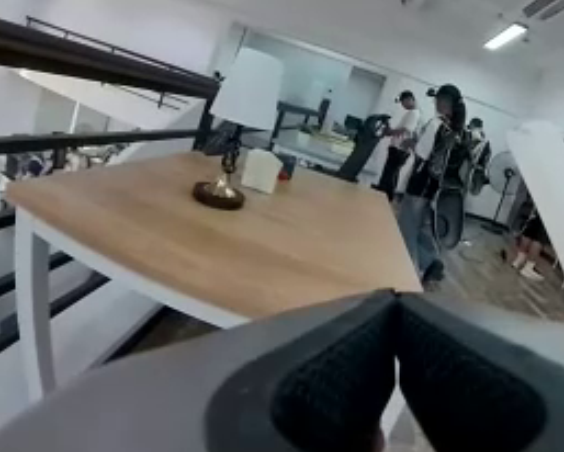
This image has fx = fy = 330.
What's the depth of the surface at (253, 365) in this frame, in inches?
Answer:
Roughly 3 in.
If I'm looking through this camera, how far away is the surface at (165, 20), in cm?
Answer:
About 530 cm from the camera.
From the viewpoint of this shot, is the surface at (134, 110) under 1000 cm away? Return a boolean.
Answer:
True
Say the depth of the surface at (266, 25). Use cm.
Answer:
Roughly 505 cm.
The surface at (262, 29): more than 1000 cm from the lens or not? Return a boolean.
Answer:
False
